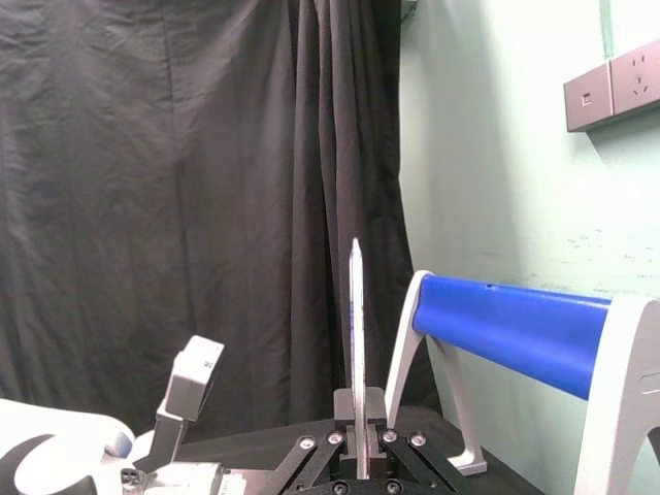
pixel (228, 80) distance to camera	4.0 ft
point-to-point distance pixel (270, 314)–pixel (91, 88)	2.9 ft
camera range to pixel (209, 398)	4.0 ft
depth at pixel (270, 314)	3.9 ft
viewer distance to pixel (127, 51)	4.0 ft
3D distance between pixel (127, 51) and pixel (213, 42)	0.9 ft
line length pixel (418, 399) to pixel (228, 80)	3.6 ft
